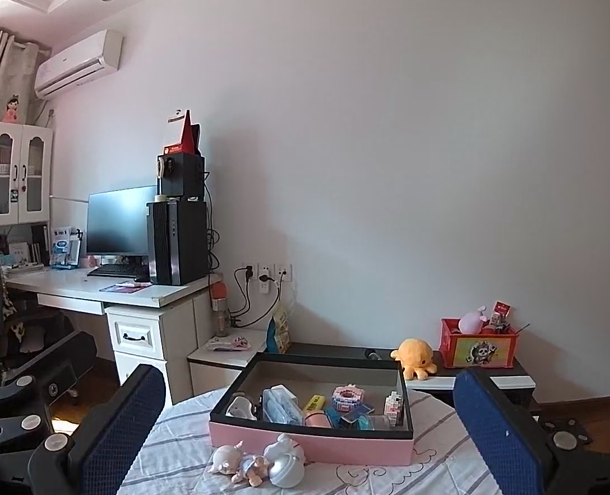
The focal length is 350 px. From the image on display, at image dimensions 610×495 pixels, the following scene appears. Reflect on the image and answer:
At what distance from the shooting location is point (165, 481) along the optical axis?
0.335m

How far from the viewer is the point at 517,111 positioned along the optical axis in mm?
1371

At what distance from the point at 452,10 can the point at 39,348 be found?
280.9 centimetres

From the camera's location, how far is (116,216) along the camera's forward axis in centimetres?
168.3

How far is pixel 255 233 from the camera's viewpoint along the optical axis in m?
1.685

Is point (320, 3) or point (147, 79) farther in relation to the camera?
point (147, 79)

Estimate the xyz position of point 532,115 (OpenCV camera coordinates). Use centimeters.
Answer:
(112.3, -68.1, 135.3)

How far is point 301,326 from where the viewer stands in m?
1.669

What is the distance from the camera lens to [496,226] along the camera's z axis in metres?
1.440

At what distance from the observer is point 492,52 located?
136.8 cm

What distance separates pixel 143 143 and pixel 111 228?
0.526 meters

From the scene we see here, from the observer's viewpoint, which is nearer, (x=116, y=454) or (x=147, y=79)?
(x=116, y=454)

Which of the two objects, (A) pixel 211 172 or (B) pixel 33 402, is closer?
(B) pixel 33 402

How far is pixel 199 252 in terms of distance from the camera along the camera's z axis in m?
1.592

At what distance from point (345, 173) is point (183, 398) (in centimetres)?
125.3

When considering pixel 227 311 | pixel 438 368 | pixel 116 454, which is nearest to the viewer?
pixel 116 454

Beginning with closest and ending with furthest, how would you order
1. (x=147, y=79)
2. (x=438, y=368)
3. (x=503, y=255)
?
(x=438, y=368) → (x=503, y=255) → (x=147, y=79)

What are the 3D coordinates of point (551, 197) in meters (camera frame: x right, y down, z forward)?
(1.199, -0.267, 1.364)

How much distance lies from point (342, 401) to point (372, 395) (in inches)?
3.35

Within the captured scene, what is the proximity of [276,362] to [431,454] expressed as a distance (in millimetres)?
349

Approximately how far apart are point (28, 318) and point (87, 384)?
681 millimetres

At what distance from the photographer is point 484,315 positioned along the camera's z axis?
145.6cm

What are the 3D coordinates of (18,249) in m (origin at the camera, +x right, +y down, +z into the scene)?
(-2.050, -0.030, 1.842)
